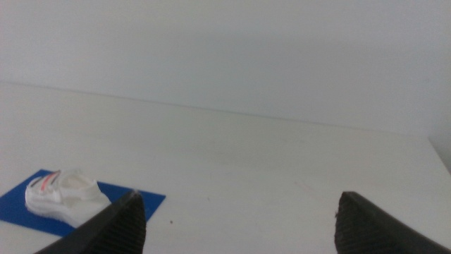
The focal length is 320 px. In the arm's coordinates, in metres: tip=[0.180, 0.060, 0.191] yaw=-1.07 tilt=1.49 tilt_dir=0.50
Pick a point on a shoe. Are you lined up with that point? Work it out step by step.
Shoe: at (65, 197)
Where the gripper would land if lowered straight down: below the image
Gap right in the image ≈ -0.180 m
Gap up in the image ≈ 0.200 m
Image right, in the arm's axes = (cos(yaw), sin(yaw)) = (cos(-1.07), sin(-1.07)) = (0.480, -0.877)
Image up, in the arm's axes = (-sin(yaw), cos(yaw)) = (0.877, 0.480)
Move = gap right * image right + gap up * image up = -0.180 * (0.480, -0.877) + 0.200 * (0.877, 0.480) = (0.089, 0.254) m
New position = tip + move = (0.180, 0.060) + (0.089, 0.254) = (0.269, 0.314) m
Distance to move = sqrt(0.089^2 + 0.254^2) = 0.269 m
Lined up (within 0.02 m)? 0.269 >= 0.02, so no
